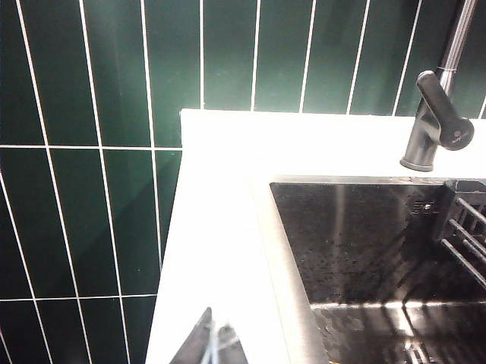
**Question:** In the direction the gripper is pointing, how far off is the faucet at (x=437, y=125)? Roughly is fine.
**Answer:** 14 in.

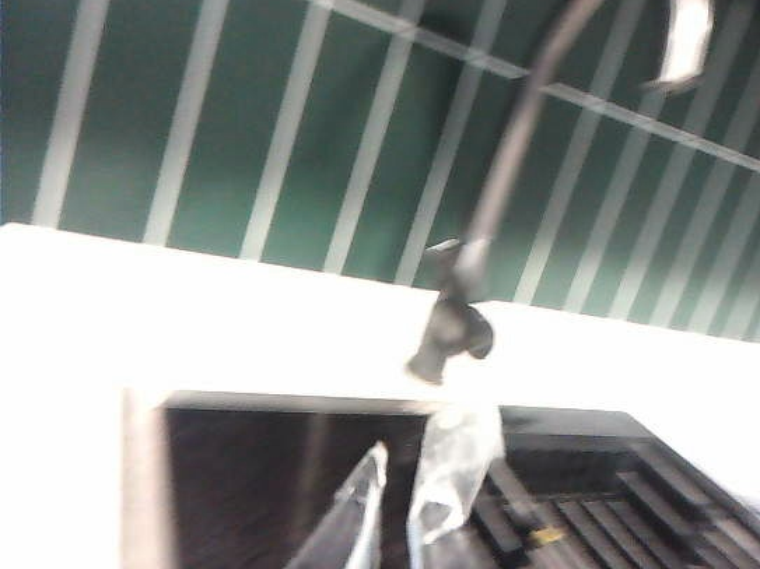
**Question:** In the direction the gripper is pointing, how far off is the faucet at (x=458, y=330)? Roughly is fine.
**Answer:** 14 in.

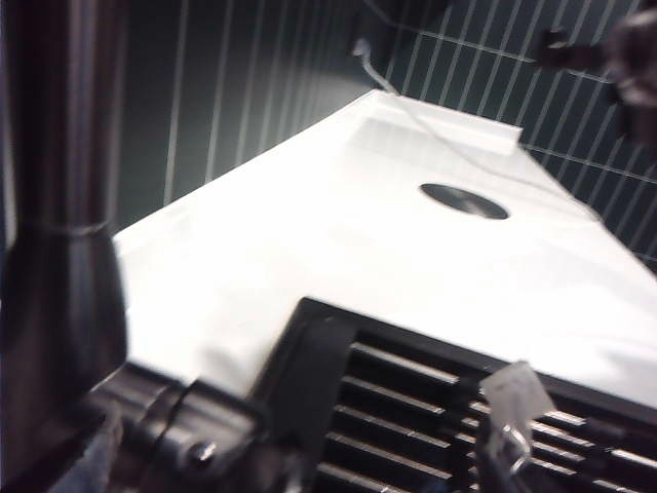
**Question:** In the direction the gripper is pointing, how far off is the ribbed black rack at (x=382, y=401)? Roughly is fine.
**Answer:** 8 in.

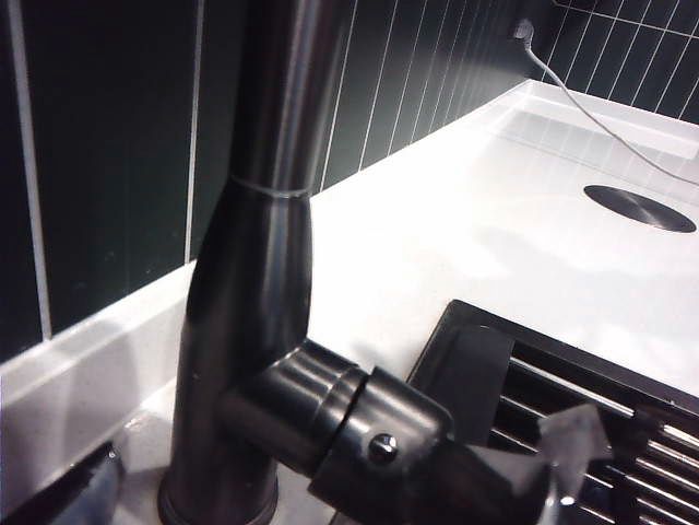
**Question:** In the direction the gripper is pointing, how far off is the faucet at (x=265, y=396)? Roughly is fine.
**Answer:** 2 in.

